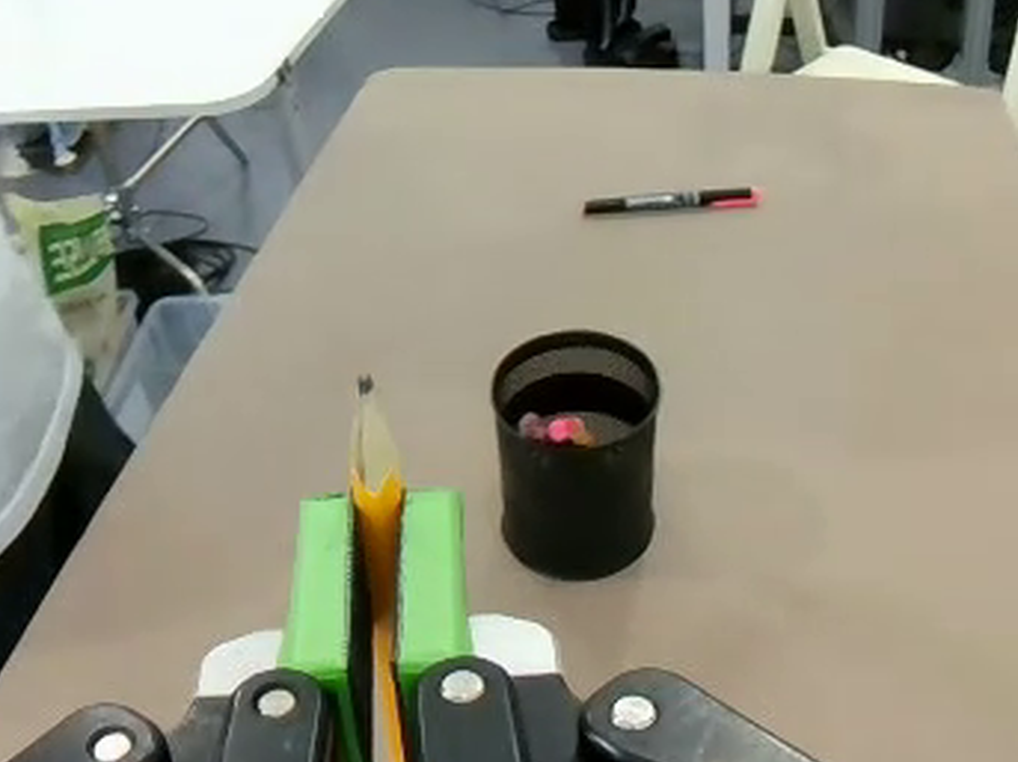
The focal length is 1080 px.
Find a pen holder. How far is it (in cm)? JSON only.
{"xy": [580, 499], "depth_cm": 50.0}
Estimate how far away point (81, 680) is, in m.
0.529
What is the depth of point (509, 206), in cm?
82.4
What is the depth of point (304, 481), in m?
0.624
